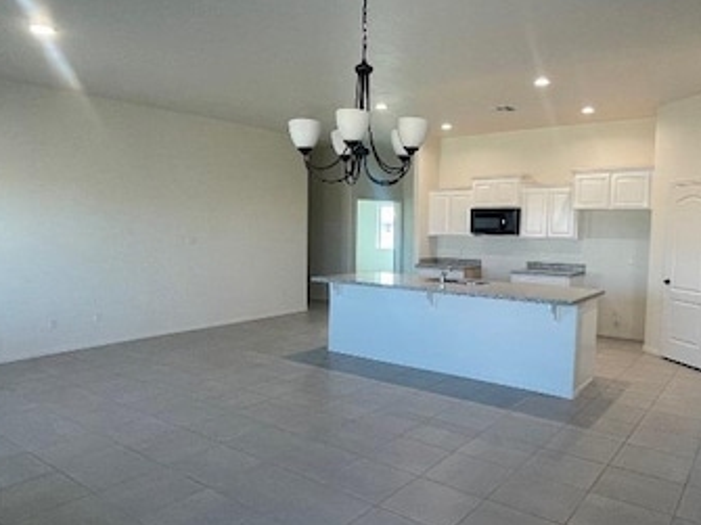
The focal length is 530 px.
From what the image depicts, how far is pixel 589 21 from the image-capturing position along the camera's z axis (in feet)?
11.9

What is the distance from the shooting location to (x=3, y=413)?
4.34 meters

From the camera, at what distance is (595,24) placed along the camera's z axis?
3.67 metres

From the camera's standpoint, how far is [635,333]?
7.03 m

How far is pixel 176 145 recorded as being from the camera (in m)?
7.30

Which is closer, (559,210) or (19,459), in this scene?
(19,459)

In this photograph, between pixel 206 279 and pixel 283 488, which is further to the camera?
pixel 206 279

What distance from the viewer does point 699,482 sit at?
10.2 feet

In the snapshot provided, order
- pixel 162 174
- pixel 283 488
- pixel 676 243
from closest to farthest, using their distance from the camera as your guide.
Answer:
pixel 283 488
pixel 676 243
pixel 162 174

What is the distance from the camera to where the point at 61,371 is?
5554 mm

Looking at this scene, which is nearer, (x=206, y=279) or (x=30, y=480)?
(x=30, y=480)

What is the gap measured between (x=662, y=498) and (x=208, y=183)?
6580mm

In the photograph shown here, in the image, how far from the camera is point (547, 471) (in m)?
3.24

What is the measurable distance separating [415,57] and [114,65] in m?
2.82

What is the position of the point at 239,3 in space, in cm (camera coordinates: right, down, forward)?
(-71, -169, 353)

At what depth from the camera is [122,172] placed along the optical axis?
6745 mm

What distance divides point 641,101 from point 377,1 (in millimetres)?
3990

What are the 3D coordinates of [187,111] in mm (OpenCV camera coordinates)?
(-2140, -2007, 7227)

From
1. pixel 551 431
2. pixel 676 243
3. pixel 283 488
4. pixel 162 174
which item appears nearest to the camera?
pixel 283 488

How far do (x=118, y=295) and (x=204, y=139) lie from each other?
2.44 metres

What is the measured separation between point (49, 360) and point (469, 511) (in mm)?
5021

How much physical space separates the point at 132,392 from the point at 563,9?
4596 mm

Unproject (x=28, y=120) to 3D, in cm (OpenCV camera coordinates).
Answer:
(-342, -152, 590)
